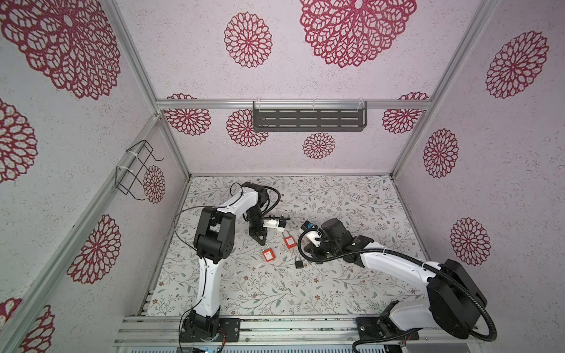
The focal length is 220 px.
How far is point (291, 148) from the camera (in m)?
1.144
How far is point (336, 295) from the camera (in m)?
0.836
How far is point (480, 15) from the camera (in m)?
0.711
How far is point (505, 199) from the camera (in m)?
0.670
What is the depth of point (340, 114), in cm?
94.8
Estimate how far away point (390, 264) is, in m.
0.534
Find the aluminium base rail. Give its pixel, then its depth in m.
(337, 330), 0.770 m
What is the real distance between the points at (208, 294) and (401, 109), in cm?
107.1
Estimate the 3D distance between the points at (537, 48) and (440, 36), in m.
0.287
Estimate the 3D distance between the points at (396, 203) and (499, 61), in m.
0.642
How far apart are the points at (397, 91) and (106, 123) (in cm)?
109.1
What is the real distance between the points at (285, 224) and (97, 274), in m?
0.626
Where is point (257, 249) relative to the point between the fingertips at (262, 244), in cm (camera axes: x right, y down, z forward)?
-2.6, 3.0, 3.2
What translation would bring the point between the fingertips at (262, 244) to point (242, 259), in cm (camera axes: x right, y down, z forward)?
-8.7, 6.5, 0.7
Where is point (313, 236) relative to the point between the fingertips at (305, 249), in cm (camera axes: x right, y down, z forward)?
1.9, -6.5, -9.3
